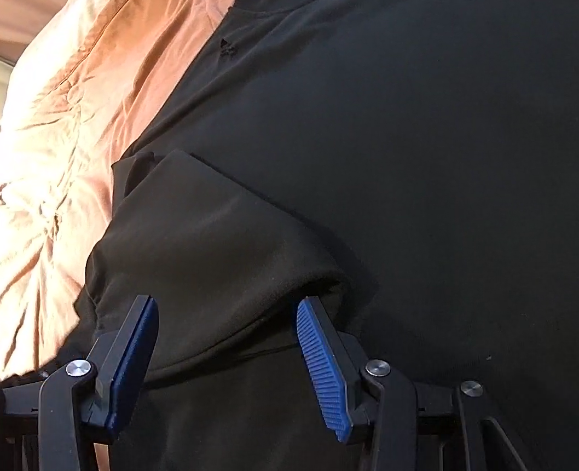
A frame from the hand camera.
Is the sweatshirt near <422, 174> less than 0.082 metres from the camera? nope
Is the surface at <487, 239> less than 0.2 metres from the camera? yep
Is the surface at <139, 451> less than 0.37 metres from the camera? yep
